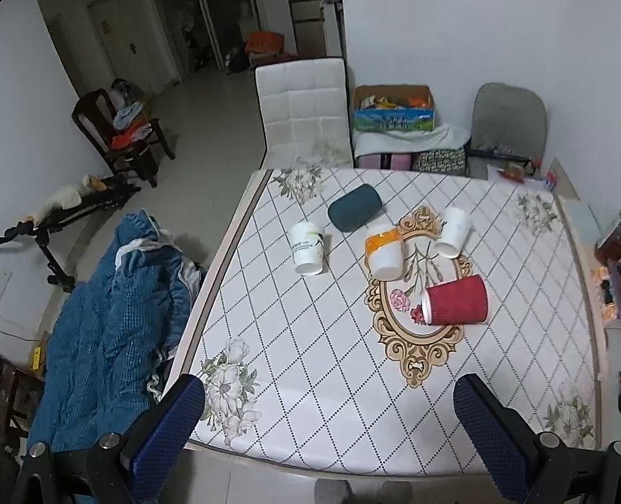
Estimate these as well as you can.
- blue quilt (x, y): (105,327)
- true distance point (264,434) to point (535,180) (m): 1.342
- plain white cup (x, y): (454,232)
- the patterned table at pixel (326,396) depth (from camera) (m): 0.441
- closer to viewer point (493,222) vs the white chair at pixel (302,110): point (493,222)
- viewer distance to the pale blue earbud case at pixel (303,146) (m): not found
